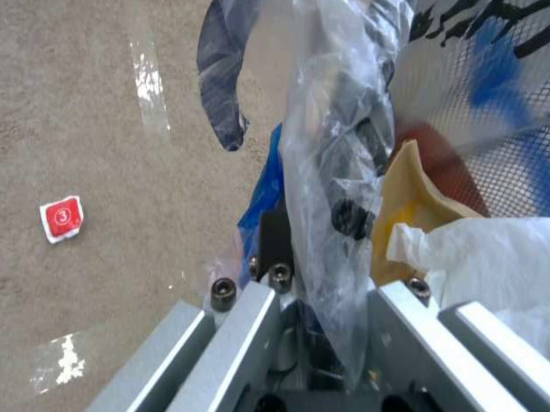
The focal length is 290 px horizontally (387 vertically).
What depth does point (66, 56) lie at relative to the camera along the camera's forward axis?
45.9 centimetres

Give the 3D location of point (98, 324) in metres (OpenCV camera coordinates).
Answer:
(-0.232, 0.118, 0.372)

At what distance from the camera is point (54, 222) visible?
0.381 metres

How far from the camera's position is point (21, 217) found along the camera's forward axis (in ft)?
1.229

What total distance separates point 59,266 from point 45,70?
24.1 centimetres

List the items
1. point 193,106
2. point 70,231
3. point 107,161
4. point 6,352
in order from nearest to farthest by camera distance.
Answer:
1. point 6,352
2. point 70,231
3. point 107,161
4. point 193,106

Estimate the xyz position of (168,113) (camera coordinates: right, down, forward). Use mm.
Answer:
(-186, -121, 496)

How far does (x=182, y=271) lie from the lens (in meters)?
0.429

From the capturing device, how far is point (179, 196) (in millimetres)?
461

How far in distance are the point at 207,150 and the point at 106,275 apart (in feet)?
0.713

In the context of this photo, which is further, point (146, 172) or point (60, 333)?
point (146, 172)

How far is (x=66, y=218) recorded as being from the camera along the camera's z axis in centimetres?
38.6

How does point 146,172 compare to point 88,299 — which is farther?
point 146,172

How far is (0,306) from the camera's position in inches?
13.42

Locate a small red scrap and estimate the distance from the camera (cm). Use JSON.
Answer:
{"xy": [62, 218], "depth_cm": 38.5}

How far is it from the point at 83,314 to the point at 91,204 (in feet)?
0.388

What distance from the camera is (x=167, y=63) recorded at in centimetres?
52.3

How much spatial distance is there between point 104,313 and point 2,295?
11.4 centimetres
